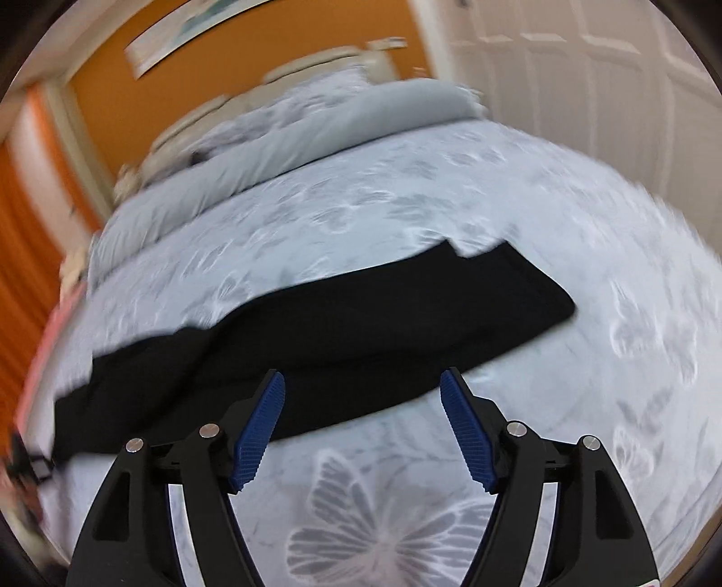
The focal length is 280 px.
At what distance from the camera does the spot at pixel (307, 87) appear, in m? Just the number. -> 1.066
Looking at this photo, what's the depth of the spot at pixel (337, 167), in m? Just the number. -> 0.662
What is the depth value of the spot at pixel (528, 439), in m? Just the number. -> 0.065
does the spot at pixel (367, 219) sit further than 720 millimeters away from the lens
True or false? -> false
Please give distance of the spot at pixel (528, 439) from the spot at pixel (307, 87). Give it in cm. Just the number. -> 152.9
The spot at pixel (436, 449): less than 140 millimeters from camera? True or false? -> false
